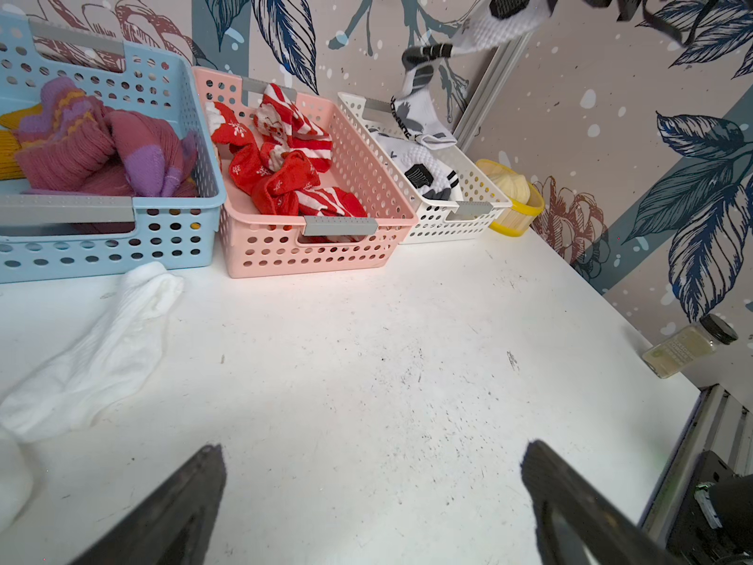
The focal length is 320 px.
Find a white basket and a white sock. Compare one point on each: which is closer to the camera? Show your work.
White basket: at (451, 220), depth ~ 47.9 cm
White sock: at (103, 369), depth ~ 21.3 cm
Compare the depths: 21.3 < 47.9
Closer: white sock
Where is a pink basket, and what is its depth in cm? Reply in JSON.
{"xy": [266, 248], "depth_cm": 30.3}
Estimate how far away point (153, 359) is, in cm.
23.4
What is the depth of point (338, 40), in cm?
59.5
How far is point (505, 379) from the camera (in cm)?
37.4
